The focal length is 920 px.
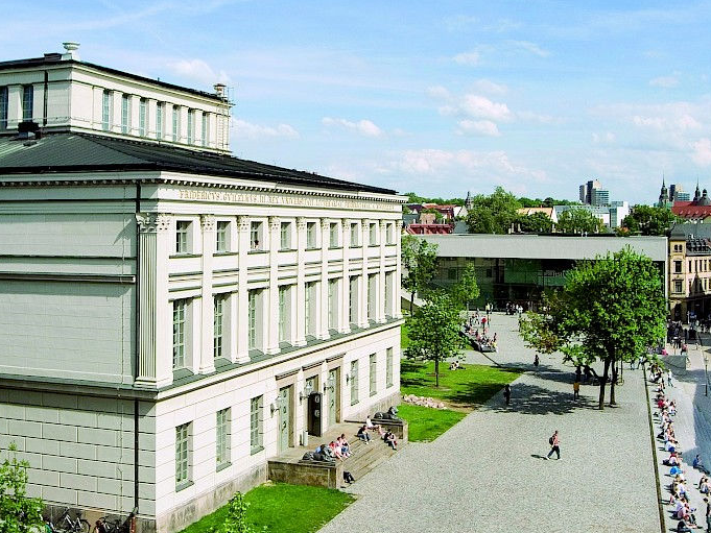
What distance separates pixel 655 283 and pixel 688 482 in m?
20.6

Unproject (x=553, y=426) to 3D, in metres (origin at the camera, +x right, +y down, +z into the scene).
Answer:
(12.14, 9.78, 56.24)

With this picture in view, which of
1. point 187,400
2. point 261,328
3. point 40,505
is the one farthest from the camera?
point 261,328

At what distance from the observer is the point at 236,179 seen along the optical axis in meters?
38.9

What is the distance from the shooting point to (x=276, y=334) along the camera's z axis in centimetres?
4293

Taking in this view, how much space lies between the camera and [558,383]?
72808 millimetres

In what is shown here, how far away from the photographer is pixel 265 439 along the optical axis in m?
41.9

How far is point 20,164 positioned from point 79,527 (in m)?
14.6

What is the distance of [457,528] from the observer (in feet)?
116

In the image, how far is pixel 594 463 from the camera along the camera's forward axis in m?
46.8

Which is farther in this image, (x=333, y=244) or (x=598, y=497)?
(x=333, y=244)

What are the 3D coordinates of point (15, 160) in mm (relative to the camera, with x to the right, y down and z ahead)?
(-14175, -4431, 38263)

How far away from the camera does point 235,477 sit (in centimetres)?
3880

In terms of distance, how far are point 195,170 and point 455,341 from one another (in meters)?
38.5

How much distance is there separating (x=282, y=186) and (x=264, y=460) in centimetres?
1265

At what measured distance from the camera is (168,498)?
34034 millimetres

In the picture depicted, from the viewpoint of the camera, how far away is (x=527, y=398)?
215 feet

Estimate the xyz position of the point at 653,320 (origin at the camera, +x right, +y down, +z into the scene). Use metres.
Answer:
(19.46, 3.56, 60.36)

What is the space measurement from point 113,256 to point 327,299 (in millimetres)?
17252

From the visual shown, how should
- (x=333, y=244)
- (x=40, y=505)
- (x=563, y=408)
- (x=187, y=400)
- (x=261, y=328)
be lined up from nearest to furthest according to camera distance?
(x=40, y=505)
(x=187, y=400)
(x=261, y=328)
(x=333, y=244)
(x=563, y=408)

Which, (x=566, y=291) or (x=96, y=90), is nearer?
(x=96, y=90)

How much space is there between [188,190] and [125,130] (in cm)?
1564

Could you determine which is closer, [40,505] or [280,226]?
[40,505]
